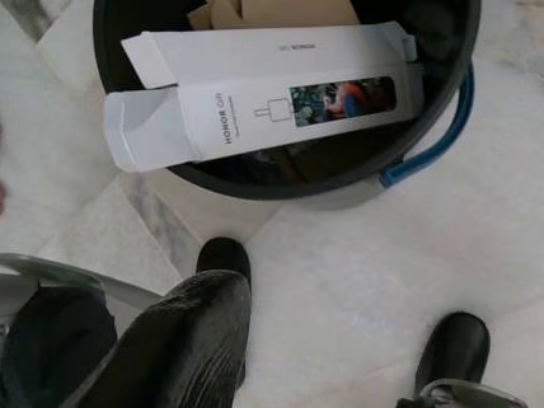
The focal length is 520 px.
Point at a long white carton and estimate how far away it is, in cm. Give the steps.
Location: (266, 90)
Endpoints: (250, 29), (270, 147)
Size in the image = √((270 - 250)² + (147 - 29)²) = 120 px
True size ≈ 10.2 cm
Distance = focal length × true size / size in the image = 520 × 10.2 / 120 = 44.2 cm
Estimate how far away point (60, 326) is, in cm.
29.4
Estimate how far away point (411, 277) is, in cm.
62.4
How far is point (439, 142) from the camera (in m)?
0.392
